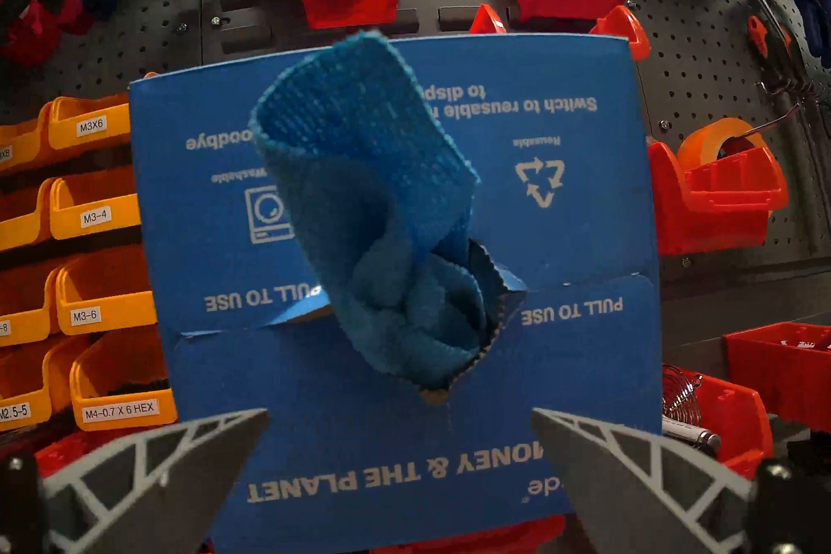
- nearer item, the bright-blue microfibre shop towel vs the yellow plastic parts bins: The bright-blue microfibre shop towel
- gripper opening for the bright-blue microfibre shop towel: 4.5 cm
